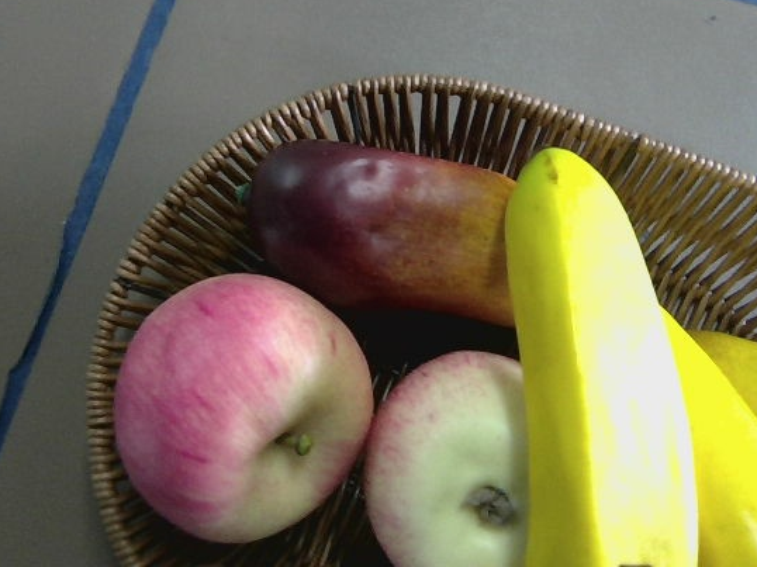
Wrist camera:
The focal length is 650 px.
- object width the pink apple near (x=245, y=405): 3.1 inches
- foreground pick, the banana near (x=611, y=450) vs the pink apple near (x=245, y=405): the banana
